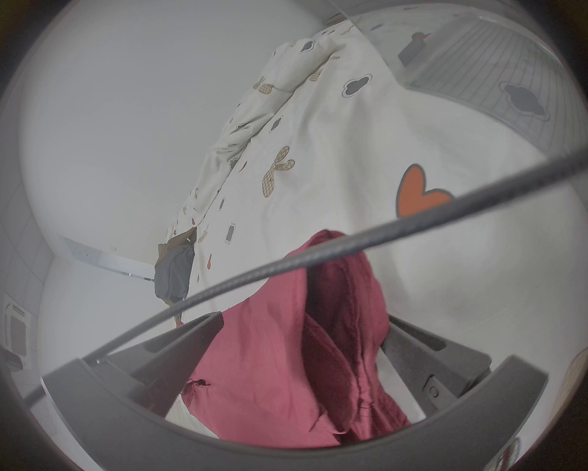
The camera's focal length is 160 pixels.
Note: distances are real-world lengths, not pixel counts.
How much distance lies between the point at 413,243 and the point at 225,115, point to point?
1091 millimetres
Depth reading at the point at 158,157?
822 millimetres
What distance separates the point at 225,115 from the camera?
758 millimetres
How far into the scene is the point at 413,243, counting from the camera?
76 millimetres
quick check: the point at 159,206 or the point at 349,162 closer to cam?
the point at 349,162
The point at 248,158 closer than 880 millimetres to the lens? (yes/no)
yes
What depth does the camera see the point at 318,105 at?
198 millimetres
